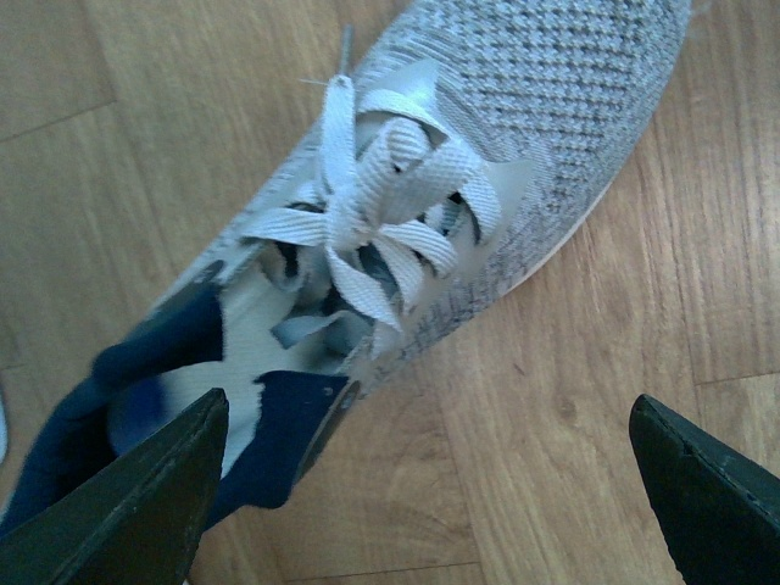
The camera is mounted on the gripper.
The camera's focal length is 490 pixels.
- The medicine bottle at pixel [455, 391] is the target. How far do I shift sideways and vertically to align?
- I can't see the medicine bottle here.
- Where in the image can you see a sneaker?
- [512, 110]
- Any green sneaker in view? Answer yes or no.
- No.
